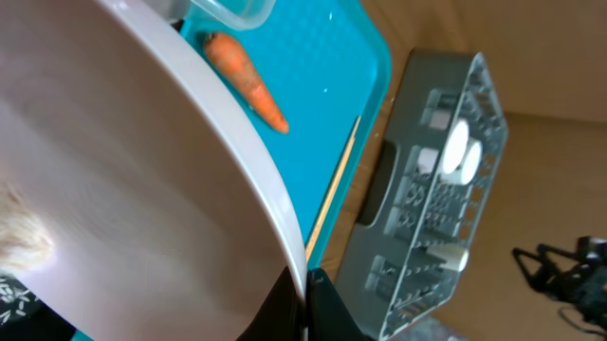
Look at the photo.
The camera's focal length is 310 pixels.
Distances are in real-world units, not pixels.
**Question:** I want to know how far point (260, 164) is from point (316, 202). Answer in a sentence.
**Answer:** A straight line from point (260, 164) to point (316, 202) would be 366 mm long.

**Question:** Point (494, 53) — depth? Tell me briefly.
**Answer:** The distance between the lens and point (494, 53) is 742 mm.

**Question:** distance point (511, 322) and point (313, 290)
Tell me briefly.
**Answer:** Point (511, 322) and point (313, 290) sit about 1196 mm from each other.

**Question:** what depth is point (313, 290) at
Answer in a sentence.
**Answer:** From the viewpoint of this photo, point (313, 290) is 75 mm away.

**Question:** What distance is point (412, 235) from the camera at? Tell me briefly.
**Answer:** Point (412, 235) lies at roughly 484 mm from the camera.

